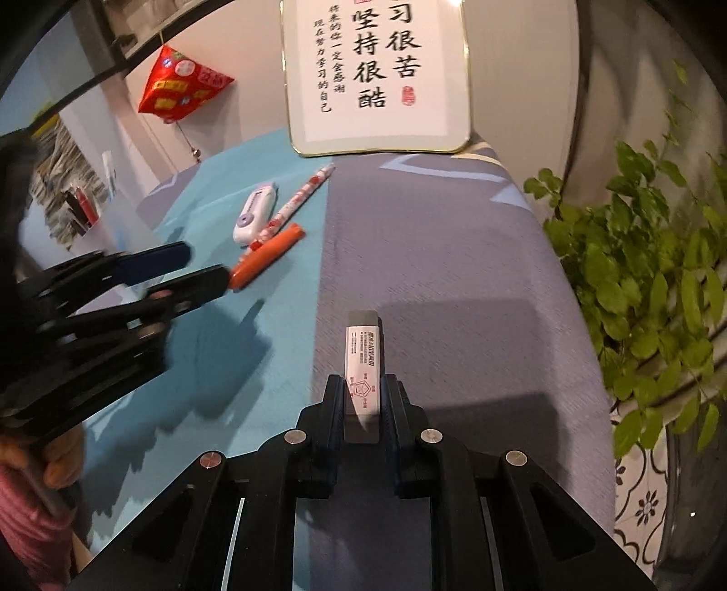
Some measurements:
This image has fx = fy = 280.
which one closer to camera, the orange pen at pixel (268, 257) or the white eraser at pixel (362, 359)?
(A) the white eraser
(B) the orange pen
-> A
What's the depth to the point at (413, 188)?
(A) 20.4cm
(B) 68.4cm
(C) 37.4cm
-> A
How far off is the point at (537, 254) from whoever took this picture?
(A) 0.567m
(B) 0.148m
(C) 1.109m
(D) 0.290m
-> B
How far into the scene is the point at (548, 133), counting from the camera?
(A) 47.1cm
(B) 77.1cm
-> A
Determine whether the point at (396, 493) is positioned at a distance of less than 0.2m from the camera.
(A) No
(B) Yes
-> B
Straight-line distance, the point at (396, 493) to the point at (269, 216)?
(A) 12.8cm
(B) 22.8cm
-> B
